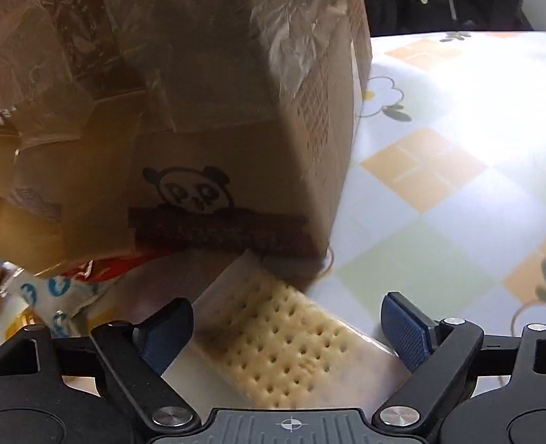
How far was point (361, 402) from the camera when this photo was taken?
0.13 metres

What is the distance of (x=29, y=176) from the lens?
188mm

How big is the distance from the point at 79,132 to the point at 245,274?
0.10 metres

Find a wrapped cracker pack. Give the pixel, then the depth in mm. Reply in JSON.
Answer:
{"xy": [289, 343], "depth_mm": 154}

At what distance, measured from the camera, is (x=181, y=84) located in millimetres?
124

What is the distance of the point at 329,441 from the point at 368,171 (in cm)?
18.8

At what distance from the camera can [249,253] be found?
192 mm

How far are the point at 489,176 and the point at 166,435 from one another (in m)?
0.20

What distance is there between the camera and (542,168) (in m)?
0.18

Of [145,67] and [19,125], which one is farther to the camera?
[19,125]

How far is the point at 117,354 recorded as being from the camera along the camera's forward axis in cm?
7.8

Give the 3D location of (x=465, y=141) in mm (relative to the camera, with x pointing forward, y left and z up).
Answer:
(214, -118, 49)

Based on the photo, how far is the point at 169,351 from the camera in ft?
0.36

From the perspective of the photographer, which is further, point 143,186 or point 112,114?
point 143,186

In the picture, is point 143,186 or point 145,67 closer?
point 145,67

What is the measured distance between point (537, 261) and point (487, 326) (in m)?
0.04

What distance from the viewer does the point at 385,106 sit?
0.859ft

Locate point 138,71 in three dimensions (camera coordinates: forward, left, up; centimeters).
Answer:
(12.2, 4.7, 5.2)
